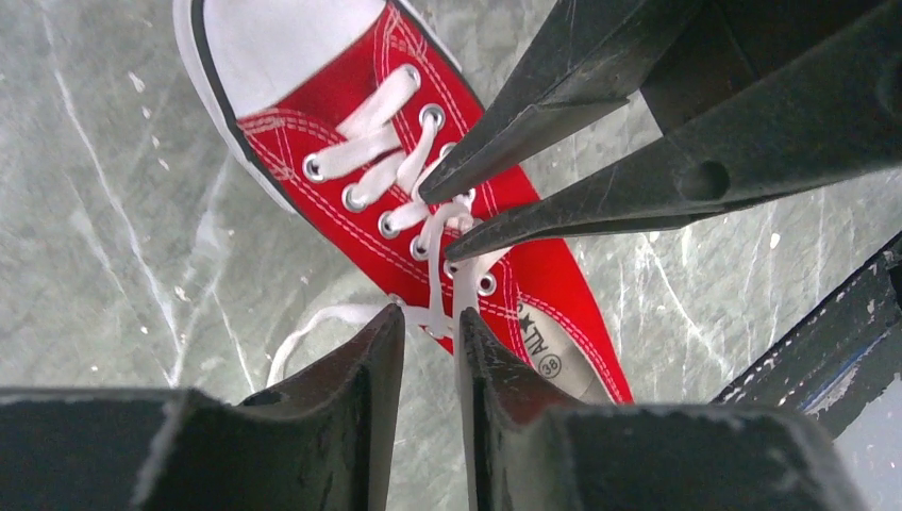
Along the tool axis, the shoe at (339, 100) sits beyond the tool tip by 6.0 cm.
Horizontally, the shoe at (339, 100) is offset from the gripper to the left.
